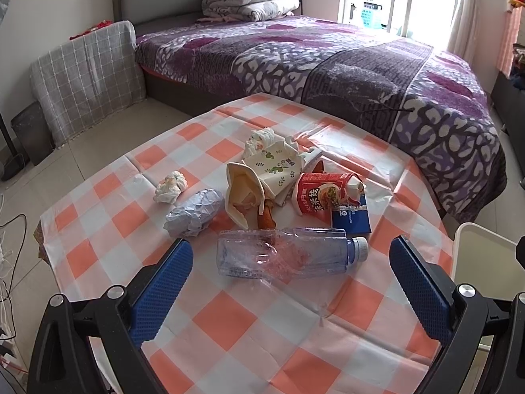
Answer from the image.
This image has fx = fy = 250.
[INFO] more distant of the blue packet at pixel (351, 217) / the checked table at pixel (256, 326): the blue packet
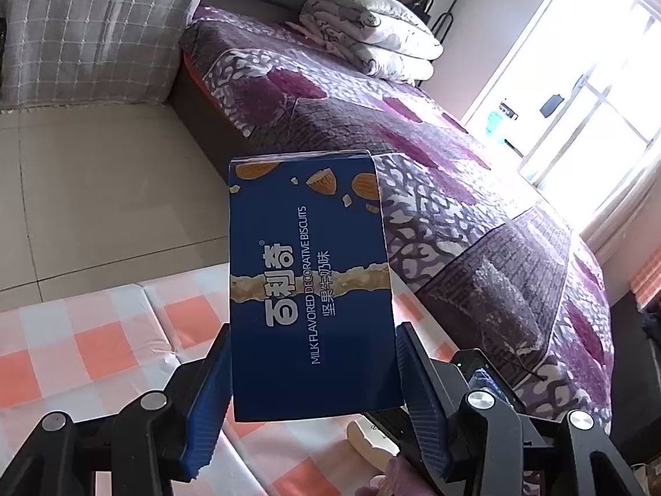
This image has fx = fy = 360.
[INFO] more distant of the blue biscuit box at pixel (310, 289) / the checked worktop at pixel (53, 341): the checked worktop
